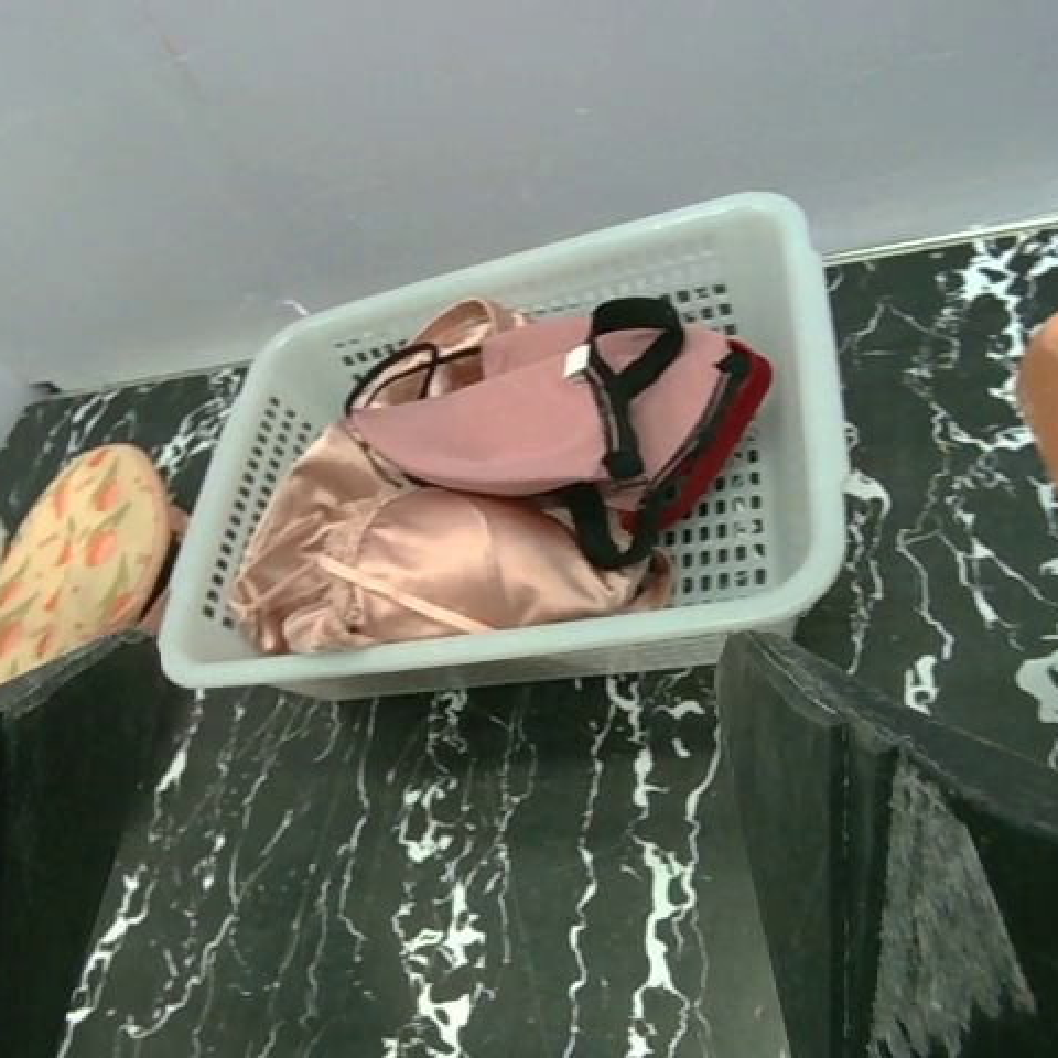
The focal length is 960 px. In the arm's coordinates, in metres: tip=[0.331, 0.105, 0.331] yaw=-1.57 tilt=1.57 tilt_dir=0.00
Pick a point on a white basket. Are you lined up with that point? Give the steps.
White basket: pixel (717, 254)
Spot straight below the gripper: (801, 1043)
Gap right in the image ~ 0.053 m (measured in the arm's xy plane; from this camera angle, the point appears left of the landing spot)
Gap up in the image ~ 0.369 m
Image right, in the arm's axes = (cos(yaw), sin(yaw)) = (cos(-1.57), sin(-1.57)) = (0.001, -1.000)
Image up, in the arm's axes = (-sin(yaw), cos(yaw)) = (1.000, 0.001)
Move = gap right * image right + gap up * image up = 0.053 * (0.001, -1.000) + 0.369 * (1.000, 0.001) = (0.369, -0.053) m
Goal = tip + move = (0.331, 0.105) + (0.369, -0.053) = (0.700, 0.052) m
Length of the move = sqrt(0.369**2 + (-0.053)**2) = 0.373 m
Lined up (within 0.02 m)? 0.373 >= 0.02, so no
